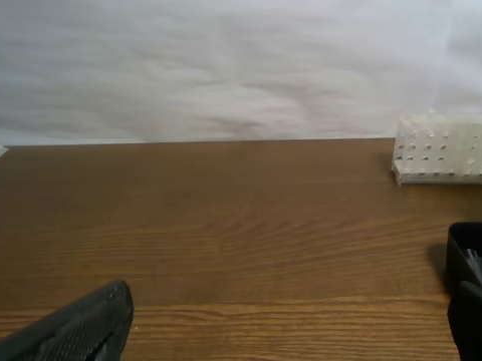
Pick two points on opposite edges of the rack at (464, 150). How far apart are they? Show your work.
Real size ≈ 9.8 cm
Opposite edges: (464, 183), (465, 115)
Size in the image = √((465 − 464)² + (183 − 115)²) = 68 px
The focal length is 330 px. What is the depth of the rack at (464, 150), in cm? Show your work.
Distance from the camera = focal length × real size ÷ size in the image = 330 × 9.8 ÷ 68 = 47.6 cm
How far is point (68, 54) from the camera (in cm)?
55.0
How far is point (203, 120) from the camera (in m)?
0.62
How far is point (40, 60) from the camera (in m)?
0.55
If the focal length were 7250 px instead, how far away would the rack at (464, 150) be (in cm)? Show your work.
Distance from the camera = focal length × real size ÷ size in the image = 7250 × 9.8 ÷ 68 = 1044.9 cm
